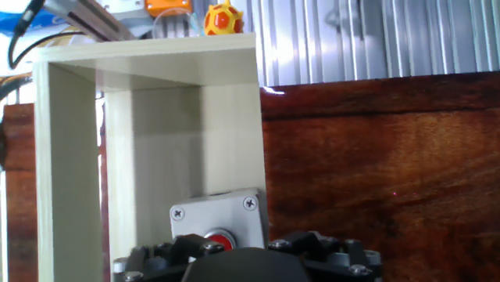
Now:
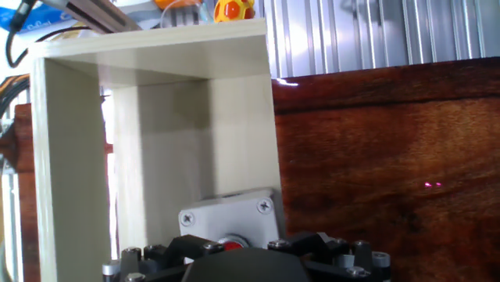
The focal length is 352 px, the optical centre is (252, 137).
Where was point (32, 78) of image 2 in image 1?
[35, 81]
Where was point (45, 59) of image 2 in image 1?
[48, 63]
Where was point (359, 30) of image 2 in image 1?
[342, 44]
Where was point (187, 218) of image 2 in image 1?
[177, 213]
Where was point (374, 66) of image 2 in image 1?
[356, 77]
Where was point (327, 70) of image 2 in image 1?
[312, 80]
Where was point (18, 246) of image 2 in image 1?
[4, 245]
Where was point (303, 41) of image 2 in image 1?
[289, 52]
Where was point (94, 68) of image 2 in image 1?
[92, 73]
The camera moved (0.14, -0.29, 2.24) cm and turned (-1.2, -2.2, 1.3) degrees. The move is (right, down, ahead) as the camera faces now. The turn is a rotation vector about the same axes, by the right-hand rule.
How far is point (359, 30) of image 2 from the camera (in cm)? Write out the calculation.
In image 1: (342, 44)
Lens distortion: small
With the camera's turn undone = (342, 44) rotated by (1.2, 2.2, -1.3) degrees = (355, 33)
Parallax in x = 355 - 359 = -4 px, too small to triangulate
Estimated depth ~ 60.1 cm
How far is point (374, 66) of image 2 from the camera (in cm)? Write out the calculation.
In image 1: (356, 77)
Lens distortion: small
With the camera's turn undone = (356, 77) rotated by (1.2, 2.2, -1.3) degrees = (370, 66)
Parallax in x = 370 - 374 = -4 px, too small to triangulate
Estimated depth ~ 59.5 cm
